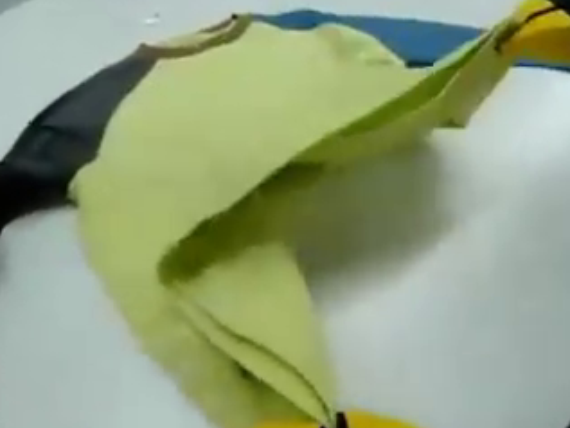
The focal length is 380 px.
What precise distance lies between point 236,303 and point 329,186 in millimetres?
107

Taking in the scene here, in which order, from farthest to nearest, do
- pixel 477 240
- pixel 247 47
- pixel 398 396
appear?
1. pixel 247 47
2. pixel 477 240
3. pixel 398 396

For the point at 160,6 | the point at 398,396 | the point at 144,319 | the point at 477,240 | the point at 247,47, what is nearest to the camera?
the point at 398,396

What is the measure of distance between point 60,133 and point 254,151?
17.7 centimetres

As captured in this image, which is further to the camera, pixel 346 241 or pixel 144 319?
pixel 346 241

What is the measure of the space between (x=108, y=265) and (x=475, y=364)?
0.20m

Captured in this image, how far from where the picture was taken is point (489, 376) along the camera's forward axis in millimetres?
158

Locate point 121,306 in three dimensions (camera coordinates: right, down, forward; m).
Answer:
(-0.089, 0.048, 0.187)

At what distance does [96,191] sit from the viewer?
0.23 metres

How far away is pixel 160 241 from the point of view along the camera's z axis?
0.21 meters

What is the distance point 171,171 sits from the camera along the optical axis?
9.68 inches

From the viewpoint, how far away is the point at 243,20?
15.78 inches

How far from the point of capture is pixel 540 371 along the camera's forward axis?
156mm

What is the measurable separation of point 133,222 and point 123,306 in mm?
55

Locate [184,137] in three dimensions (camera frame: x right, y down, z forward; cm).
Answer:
(-7.3, -5.5, 26.7)

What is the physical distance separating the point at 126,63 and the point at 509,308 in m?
0.40

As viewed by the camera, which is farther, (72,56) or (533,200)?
(72,56)

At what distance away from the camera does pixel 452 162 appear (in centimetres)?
25.7

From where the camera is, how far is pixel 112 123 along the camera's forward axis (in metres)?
0.28

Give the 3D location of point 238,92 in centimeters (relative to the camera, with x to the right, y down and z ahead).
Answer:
(-4.0, -10.0, 30.5)

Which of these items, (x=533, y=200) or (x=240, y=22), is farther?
(x=240, y=22)

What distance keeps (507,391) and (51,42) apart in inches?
25.35

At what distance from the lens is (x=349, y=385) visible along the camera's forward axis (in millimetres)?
161
